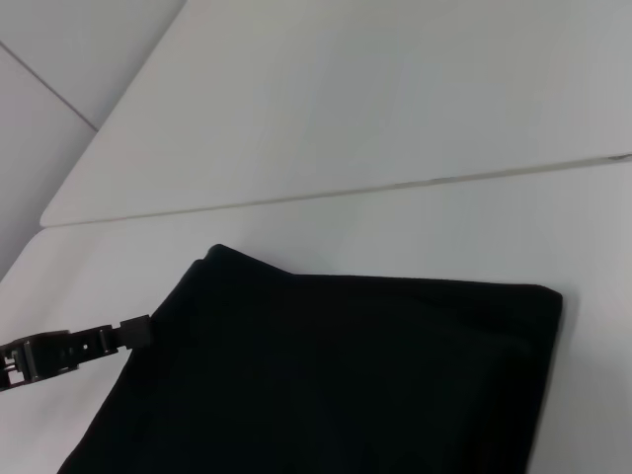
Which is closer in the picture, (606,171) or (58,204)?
(606,171)

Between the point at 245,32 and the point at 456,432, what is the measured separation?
2.031 ft

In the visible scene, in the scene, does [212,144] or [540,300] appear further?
[212,144]

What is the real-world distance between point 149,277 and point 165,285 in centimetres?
3.1

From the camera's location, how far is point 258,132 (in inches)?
23.11

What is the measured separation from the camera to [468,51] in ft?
1.551

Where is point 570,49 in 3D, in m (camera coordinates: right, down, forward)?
(0.168, -0.128, 0.408)

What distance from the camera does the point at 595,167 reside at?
1.108 feet

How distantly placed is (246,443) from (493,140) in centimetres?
24.7

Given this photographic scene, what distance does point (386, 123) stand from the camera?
0.475 metres

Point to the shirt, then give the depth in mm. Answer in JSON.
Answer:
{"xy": [337, 376], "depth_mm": 345}

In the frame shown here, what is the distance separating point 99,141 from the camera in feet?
2.711

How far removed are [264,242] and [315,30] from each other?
296mm

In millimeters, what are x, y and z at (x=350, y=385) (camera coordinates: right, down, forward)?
(16, 83, 337)

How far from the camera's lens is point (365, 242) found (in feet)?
1.329

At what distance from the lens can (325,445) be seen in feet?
1.053

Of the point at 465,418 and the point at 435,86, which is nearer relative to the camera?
the point at 465,418

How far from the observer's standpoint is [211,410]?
385 mm
